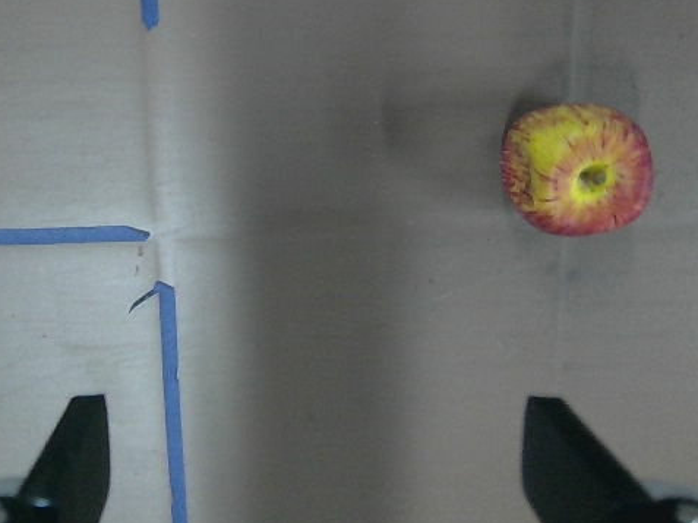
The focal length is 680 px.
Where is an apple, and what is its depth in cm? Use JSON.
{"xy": [578, 170], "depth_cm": 33.7}
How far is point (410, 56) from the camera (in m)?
0.383
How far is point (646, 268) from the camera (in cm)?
40.6
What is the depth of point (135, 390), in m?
0.427
